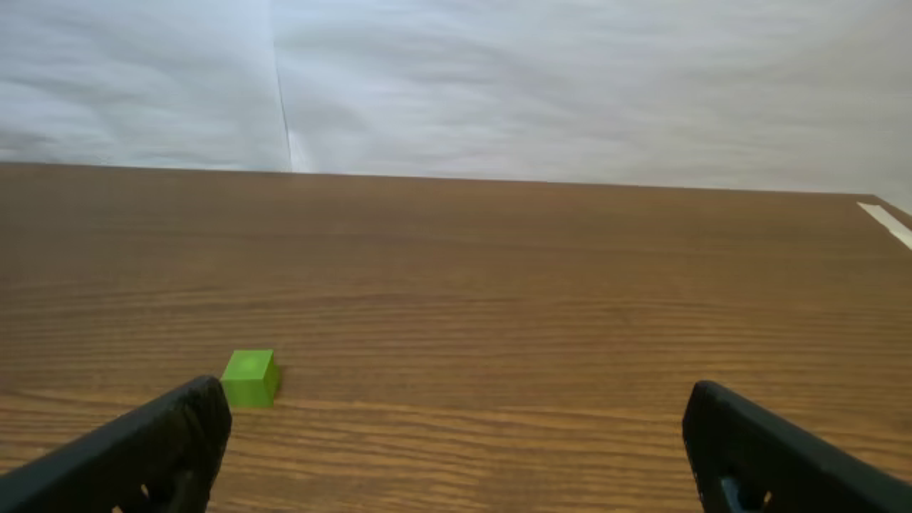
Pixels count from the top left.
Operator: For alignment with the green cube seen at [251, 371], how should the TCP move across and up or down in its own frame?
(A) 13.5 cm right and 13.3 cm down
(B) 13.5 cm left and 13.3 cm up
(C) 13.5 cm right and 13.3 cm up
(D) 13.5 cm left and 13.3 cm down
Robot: D
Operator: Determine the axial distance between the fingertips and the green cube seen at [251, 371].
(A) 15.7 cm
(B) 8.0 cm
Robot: A
